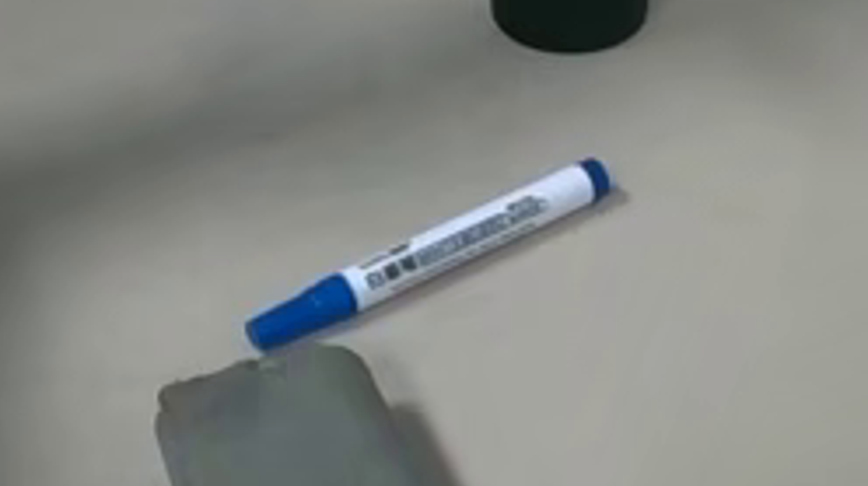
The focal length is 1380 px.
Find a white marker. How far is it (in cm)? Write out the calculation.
Pixel: (523, 211)
Edge pixels: (248, 338), (607, 172)
Apparent size = sqrt((607 - 248)^2 + (338 - 172)^2) = 396 px
Actual size ≈ 12.2 cm
Depth = focal length * actual size / apparent size = 1380 * 12.2 / 396 = 42.5 cm
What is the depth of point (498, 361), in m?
0.381
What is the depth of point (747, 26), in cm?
50.1
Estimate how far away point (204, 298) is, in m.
0.397
